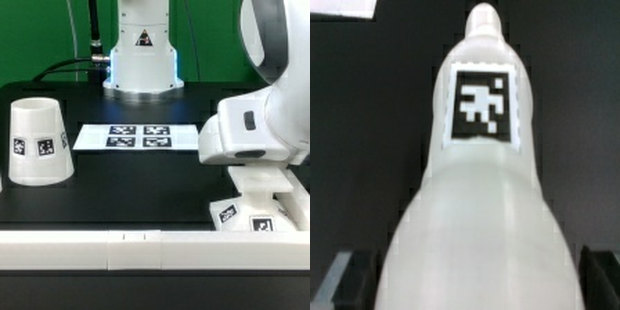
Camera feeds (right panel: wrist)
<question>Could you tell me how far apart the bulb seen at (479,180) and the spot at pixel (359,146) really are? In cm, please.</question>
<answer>8.8 cm</answer>
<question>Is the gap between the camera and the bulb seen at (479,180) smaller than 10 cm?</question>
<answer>yes</answer>
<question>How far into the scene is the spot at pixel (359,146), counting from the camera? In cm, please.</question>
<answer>12.2 cm</answer>
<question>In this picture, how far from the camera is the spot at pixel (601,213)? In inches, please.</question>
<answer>4.5 in</answer>
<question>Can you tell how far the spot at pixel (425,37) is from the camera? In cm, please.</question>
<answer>14.7 cm</answer>
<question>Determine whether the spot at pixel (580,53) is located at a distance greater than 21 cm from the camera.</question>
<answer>no</answer>
